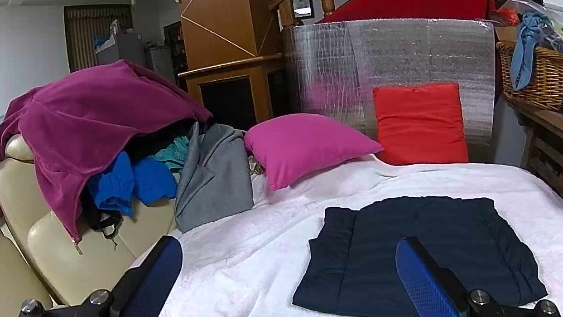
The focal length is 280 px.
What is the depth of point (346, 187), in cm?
89.1
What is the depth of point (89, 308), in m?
0.062
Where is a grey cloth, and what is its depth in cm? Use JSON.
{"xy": [215, 185], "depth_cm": 88.8}
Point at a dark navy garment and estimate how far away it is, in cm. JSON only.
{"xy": [351, 277], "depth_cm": 45.3}
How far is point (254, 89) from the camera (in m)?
1.176
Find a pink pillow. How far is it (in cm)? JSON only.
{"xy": [293, 146], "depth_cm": 84.5}
